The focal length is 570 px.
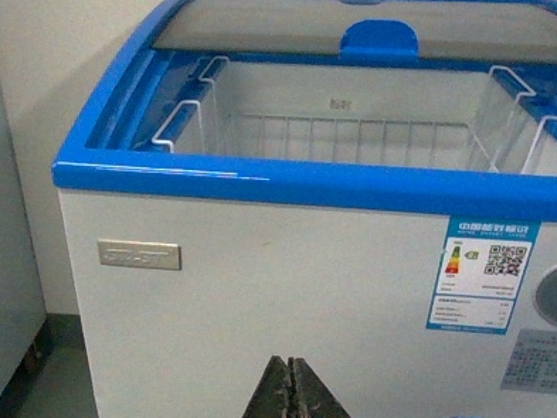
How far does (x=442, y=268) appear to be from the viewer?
0.435m

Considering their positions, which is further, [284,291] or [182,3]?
[182,3]

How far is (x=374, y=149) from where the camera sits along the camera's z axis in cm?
94.4

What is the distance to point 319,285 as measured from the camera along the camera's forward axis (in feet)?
1.478

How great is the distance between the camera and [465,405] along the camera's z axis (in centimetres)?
49.3

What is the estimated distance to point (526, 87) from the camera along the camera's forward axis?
0.753m

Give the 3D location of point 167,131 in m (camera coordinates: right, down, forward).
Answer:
(-0.114, -0.080, 0.584)

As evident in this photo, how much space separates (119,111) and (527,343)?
15.68 inches

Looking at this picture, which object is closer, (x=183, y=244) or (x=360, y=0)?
(x=183, y=244)

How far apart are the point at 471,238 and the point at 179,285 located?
22.9 cm

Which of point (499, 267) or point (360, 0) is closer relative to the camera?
point (499, 267)

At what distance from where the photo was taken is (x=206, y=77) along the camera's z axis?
756mm

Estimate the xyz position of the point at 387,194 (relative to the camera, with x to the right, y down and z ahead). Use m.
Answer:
(0.076, -0.009, 0.409)

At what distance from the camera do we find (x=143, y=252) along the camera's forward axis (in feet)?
1.480

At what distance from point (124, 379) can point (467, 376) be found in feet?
1.006

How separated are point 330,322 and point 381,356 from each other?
5.5cm

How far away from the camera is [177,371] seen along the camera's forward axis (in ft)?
1.650

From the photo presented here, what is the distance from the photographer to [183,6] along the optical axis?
0.760 metres

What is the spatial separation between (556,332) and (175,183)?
0.319 m

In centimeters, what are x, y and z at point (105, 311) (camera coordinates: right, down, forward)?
(-15.2, 8.9, 48.0)

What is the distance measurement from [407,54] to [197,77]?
0.273 m
